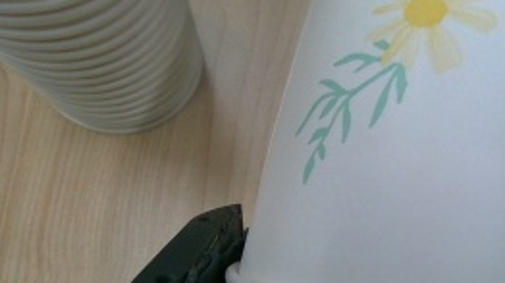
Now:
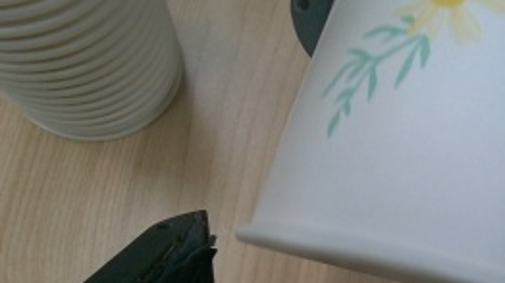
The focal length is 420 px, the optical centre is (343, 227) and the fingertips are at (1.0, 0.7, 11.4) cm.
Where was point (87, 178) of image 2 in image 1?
[119, 168]
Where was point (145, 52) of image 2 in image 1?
[170, 48]
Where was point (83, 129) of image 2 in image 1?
[112, 123]
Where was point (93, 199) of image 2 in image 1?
[125, 188]
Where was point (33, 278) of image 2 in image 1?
[74, 262]
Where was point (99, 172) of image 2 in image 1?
[129, 162]
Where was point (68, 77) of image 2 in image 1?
[102, 74]
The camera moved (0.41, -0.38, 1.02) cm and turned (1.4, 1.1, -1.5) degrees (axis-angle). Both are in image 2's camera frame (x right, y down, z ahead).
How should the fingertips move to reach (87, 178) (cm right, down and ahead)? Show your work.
In image 1: (119, 168)
Lens distortion: small
Without the rotation = (119, 168) rotated by (-1.4, -1.1, 1.5) degrees = (111, 172)
Parallax in x = 111 − 87 = 24 px
Pixels from centre = 111 − 343 = -232 px
Depth = (focal length × move right − pixels from centre × move ahead) ÷ parallax = (420 × 0.41 − (-232) × 1.02) ÷ 24 = (172.2 − (-236.64)) ÷ 24 = 408.84 ÷ 24 = 17.0 cm
Right of the camera = (x − centre x) × depth ÷ focal length = (87 − 343) × 17.0 ÷ 420 = -10.4 cm
Down from the camera = (y − centre y) × depth ÷ focal length = (178 − 227) × 17.0 ÷ 420 = -2.0 cm
Offset = (right, down, depth) − fingertips = (-10.4, -2.0, 17.0) − (1.0, 0.7, 11.4) = (-11.4, -2.7, 5.6) cm
If I closed now, would that point be between the fingertips? no
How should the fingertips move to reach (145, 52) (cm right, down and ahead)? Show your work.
In image 1: (170, 48)
Lens distortion: small
Without the rotation = (170, 48) rotated by (-1.4, -1.1, 1.5) degrees = (167, 54)
Parallax in x = 167 − 145 = 22 px
Pixels from centre = 167 − 343 = -176 px
Depth = (focal length × move right − pixels from centre × move ahead) ÷ parallax = (420 × 0.41 − (-176) × 1.02) ÷ 22 = (172.2 − (-179.52)) ÷ 22 = 351.72 ÷ 22 = 16.0 cm
Right of the camera = (x − centre x) × depth ÷ focal length = (145 − 343) × 16.0 ÷ 420 = -7.5 cm
Down from the camera = (y − centre y) × depth ÷ focal length = (52 − 227) × 16.0 ÷ 420 = -6.7 cm
Offset = (right, down, depth) − fingertips = (-7.5, -6.7, 16.0) − (1.0, 0.7, 11.4) = (-8.5, -7.4, 4.6) cm
If I closed now, would that point be between the fingertips? no
